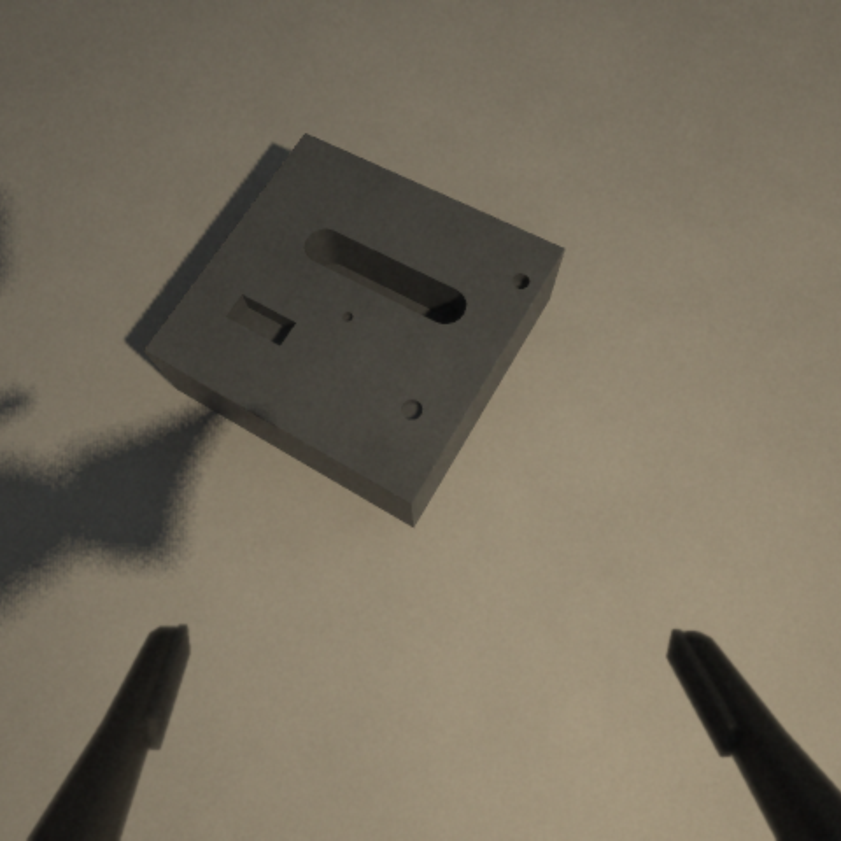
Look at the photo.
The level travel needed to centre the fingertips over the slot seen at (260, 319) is 6.5 inches.
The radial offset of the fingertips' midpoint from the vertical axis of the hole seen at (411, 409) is 4.1 inches.
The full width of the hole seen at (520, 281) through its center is 0.3 inches.
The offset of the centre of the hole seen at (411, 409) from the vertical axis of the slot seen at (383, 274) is 2.6 inches.
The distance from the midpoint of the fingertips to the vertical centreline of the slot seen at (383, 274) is 6.7 inches.
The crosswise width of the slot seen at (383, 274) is 0.7 inches.
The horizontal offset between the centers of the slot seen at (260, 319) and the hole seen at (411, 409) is 3.2 inches.
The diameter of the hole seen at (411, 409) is 0.4 inches.
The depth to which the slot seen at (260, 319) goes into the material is 0.5 inches.
